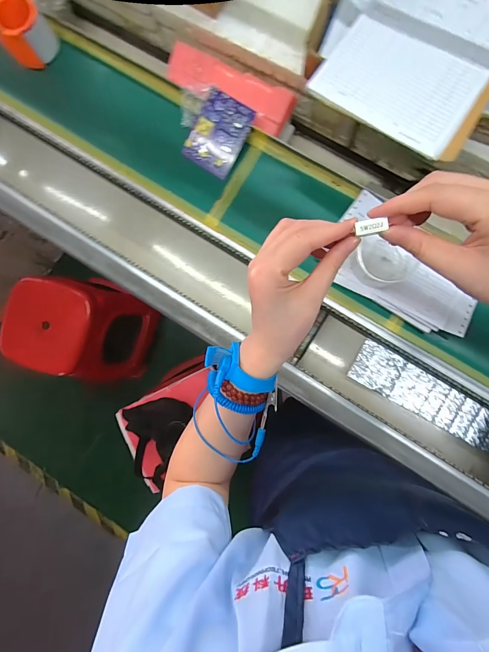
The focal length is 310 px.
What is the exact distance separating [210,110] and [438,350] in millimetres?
588

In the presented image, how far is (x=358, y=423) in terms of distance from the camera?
55.1cm

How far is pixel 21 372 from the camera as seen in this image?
1.411m

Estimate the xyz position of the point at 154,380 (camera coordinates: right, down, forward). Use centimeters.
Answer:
(-39.8, 24.2, 138.1)

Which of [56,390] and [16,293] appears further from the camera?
[56,390]

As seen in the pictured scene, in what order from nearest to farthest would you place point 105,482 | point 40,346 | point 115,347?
point 40,346 < point 105,482 < point 115,347

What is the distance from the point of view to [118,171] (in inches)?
23.61

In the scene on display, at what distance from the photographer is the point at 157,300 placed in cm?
59.2

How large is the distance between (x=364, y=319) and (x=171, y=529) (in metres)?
0.444

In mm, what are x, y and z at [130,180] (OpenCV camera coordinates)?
(-222, -282, 605)

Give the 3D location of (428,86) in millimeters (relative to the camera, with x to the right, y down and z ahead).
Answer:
(266, -347, 452)

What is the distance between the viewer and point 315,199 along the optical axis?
601 mm

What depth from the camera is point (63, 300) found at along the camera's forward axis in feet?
3.077

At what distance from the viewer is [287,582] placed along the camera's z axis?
0.695ft

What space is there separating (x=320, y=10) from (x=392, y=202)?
1.560 feet

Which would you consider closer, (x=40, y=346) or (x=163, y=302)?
(x=163, y=302)

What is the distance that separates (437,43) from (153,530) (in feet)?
2.394

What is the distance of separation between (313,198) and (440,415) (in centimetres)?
50.9

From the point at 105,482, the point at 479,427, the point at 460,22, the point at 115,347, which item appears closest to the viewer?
the point at 460,22

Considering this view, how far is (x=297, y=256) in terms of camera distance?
8.56 inches

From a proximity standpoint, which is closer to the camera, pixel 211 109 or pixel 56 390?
pixel 211 109

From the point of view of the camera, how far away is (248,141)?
574 mm

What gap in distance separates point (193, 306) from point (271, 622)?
468 mm
